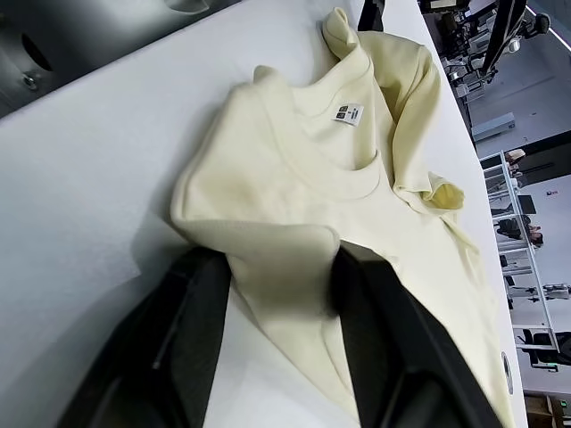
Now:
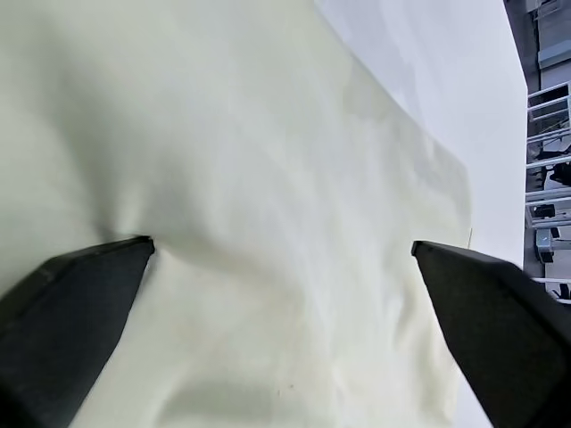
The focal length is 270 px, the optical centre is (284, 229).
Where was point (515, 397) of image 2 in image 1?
on the gripper
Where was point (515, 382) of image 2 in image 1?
on the gripper
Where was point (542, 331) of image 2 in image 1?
on the gripper
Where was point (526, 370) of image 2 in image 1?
on the gripper
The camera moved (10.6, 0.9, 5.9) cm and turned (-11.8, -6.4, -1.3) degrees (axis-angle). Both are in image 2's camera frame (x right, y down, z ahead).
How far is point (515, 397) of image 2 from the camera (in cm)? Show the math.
In image 1: it moves with the camera, so can't triangulate
Depth ≈ 5.7 cm
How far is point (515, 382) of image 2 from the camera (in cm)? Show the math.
In image 1: it moves with the camera, so can't triangulate
Depth ≈ 5.8 cm
